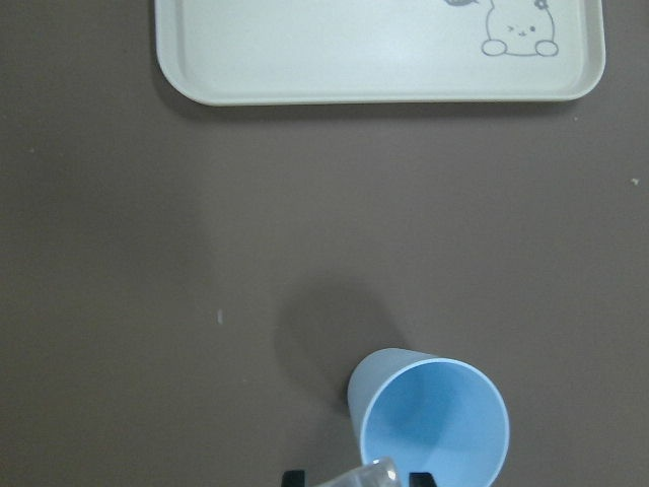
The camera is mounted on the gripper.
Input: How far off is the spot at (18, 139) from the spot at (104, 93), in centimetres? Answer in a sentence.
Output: Going straight from the spot at (104, 93) to the spot at (18, 139) covers 5.7 centimetres.
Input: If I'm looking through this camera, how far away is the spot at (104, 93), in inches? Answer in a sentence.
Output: The range from the camera to the spot at (104, 93) is 11.4 inches.
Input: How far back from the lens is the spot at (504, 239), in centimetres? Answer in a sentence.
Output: The camera is separated from the spot at (504, 239) by 32.9 centimetres.
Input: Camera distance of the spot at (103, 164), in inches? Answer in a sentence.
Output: The camera sees the spot at (103, 164) at a depth of 11.4 inches.
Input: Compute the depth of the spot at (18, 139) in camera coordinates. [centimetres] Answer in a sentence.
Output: The camera is separated from the spot at (18, 139) by 28.1 centimetres.
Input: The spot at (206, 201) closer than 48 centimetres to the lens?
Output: Yes
